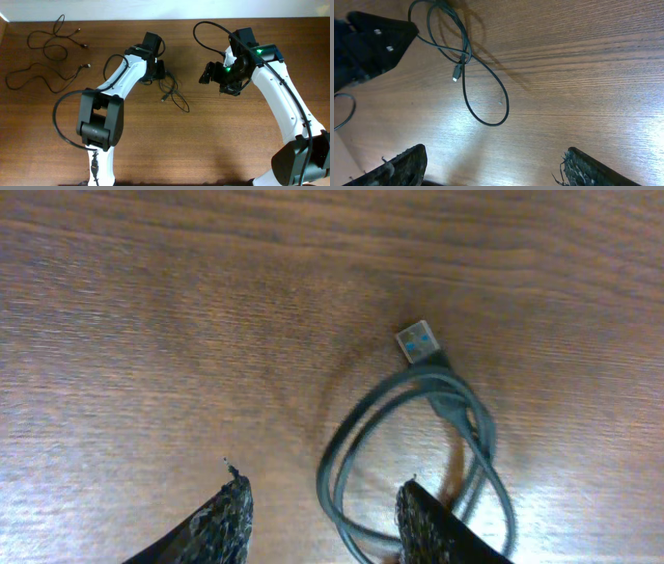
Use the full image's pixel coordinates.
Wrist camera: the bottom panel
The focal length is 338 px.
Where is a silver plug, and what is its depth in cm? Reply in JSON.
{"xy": [417, 346], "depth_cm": 13.7}
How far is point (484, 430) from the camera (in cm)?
14.9
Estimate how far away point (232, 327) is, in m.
0.125
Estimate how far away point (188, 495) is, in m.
0.136
